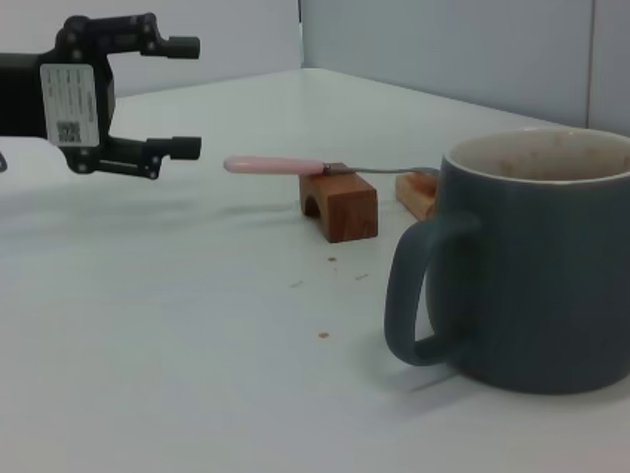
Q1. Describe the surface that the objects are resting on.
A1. The objects are on a smooth white surface with a few small brown specks.

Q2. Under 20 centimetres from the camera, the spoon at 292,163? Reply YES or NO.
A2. NO

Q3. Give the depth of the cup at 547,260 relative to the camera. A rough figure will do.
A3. The cup at 547,260 has a depth from the camera of 34 centimetres.

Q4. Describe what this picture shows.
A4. A dark grey mug stands on a white surface near a pink-handled utensil resting on a small wooden block, with a black robotic gripper at the left.

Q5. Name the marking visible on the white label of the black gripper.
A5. A square, QR-like code

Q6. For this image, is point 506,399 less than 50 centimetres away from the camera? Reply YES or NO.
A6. YES

